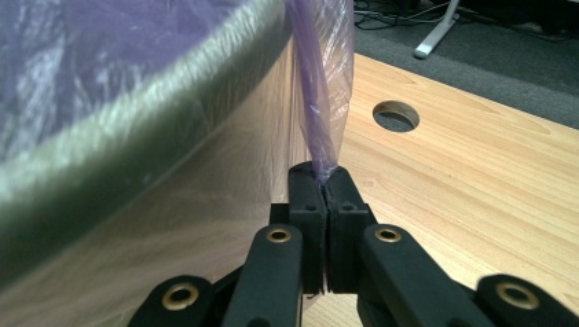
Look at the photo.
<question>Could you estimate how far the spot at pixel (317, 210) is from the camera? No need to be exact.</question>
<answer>about 0.08 m</answer>
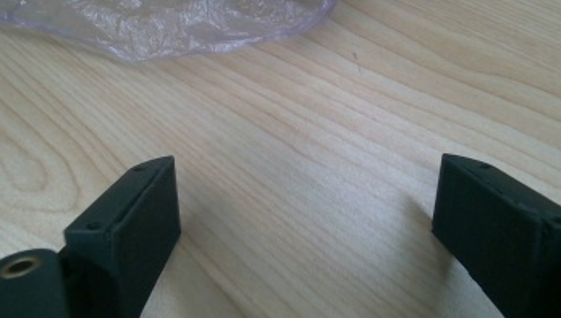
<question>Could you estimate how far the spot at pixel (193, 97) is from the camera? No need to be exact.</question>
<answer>about 0.13 m</answer>
